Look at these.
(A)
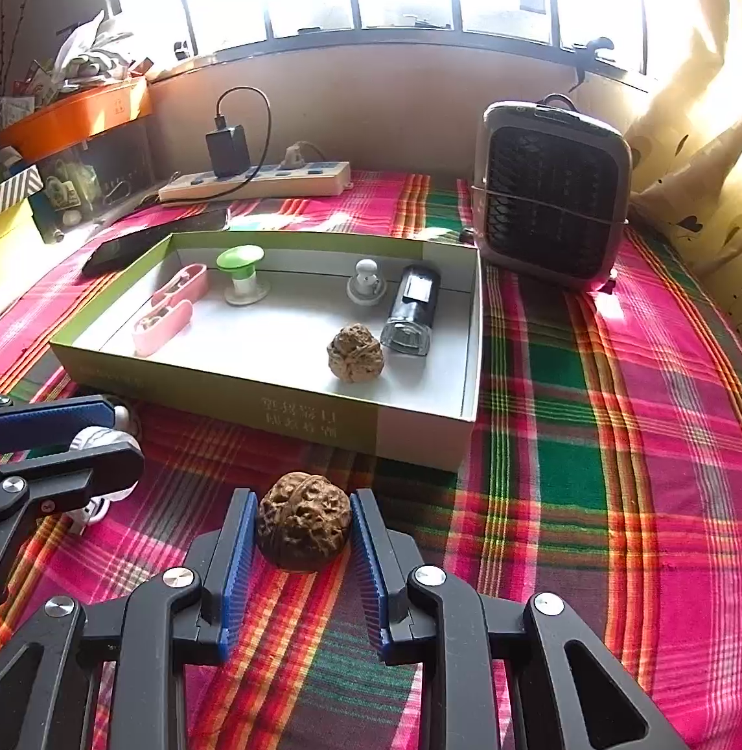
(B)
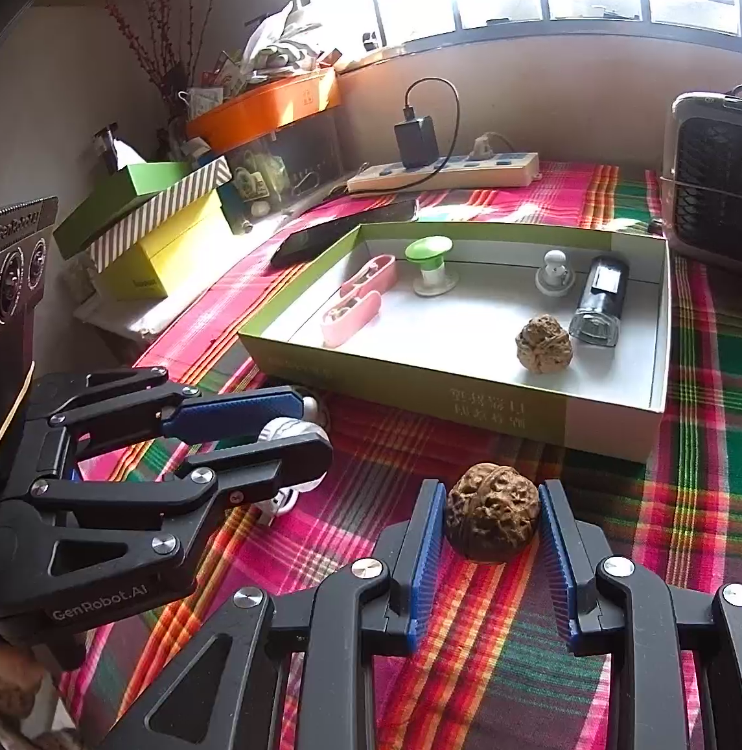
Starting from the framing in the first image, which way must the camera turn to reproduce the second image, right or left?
Left.

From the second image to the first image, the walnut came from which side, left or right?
Right.

